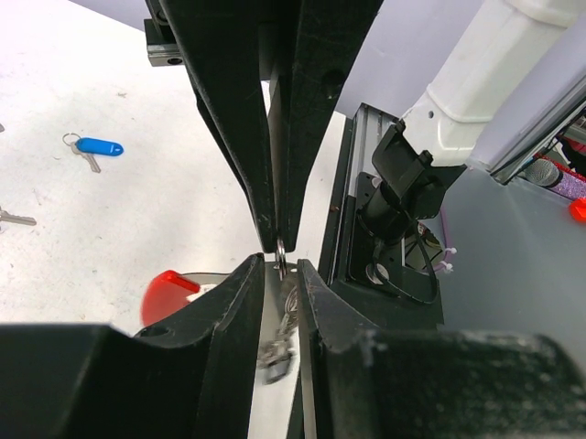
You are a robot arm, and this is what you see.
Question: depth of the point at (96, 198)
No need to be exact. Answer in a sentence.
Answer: From the viewpoint of this photo, the point at (96, 198) is 15 inches away.

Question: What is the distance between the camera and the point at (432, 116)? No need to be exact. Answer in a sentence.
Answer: Seen from the camera, the point at (432, 116) lies at a depth of 13 inches.

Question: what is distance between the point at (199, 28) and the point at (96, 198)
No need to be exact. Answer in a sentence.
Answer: The direct distance between the point at (199, 28) and the point at (96, 198) works out to 13 inches.

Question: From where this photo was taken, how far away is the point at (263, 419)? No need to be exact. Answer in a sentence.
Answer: The distance from the camera to the point at (263, 419) is 12 inches.

